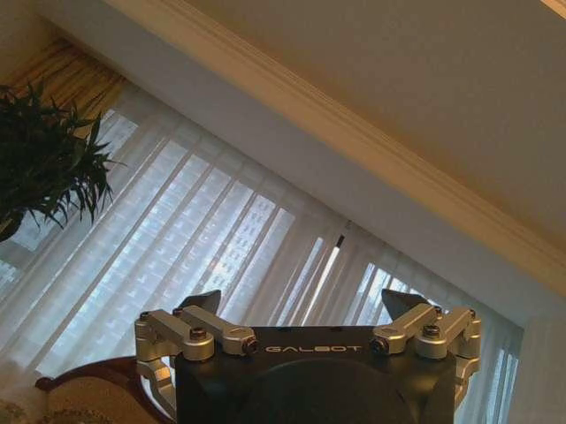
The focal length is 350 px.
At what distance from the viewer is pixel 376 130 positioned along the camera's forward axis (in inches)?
73.06

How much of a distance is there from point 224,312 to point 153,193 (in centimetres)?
93.7

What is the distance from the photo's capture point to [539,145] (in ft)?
4.924

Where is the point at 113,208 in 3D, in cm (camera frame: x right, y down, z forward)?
(-111.8, -5.0, 227.0)

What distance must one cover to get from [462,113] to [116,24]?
1.787 meters

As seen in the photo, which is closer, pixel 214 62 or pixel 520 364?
pixel 214 62

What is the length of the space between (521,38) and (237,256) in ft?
6.233

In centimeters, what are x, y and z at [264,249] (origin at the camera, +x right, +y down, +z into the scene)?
(-13.5, 24.2, 248.1)

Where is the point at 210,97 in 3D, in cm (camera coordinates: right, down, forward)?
(-41.3, -67.2, 196.6)

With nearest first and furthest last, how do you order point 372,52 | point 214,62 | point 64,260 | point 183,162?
point 372,52, point 214,62, point 64,260, point 183,162

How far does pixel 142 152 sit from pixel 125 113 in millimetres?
317

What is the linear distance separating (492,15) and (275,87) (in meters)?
0.975

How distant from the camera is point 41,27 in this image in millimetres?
2101

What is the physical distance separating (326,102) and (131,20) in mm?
1059

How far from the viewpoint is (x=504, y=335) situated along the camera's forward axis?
281.4 cm

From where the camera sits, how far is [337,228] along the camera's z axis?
2.689 meters

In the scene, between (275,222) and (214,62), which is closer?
(214,62)

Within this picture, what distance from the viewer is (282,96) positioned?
5.882ft

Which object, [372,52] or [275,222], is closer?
[372,52]

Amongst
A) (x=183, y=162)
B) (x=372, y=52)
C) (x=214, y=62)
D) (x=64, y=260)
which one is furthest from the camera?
(x=183, y=162)

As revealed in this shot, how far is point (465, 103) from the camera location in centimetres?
150.6

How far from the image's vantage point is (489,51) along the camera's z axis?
1280 mm

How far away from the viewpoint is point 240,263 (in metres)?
2.404
